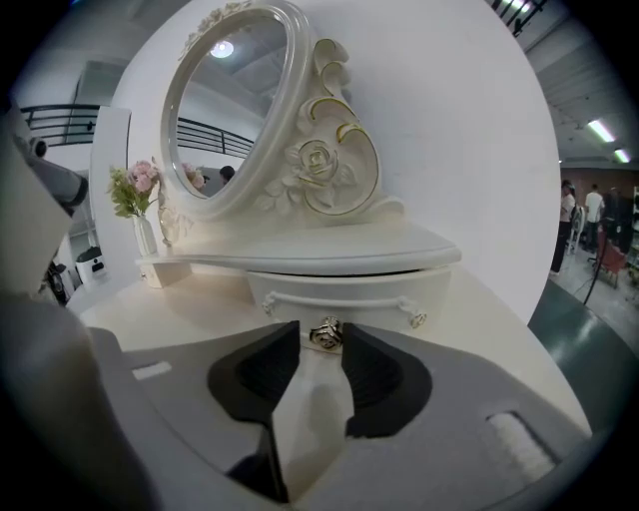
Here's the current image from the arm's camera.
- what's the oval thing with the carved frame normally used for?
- It's a mirror, used for looking at your reflection, such as when doing hair or makeup.
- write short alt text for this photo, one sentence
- A gripper with black fingers reaches toward the ornate knob of a white vanity, with pink flowers in a vase off to the left.
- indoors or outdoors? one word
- Indoors
- Along the viewing direction, how far away is pixel column 215, row 321?
- ~18.2 cm
- Would you say the drawer at pixel column 339, row 294 lies more than 5.1 cm from where the camera is? Yes or no?
- yes
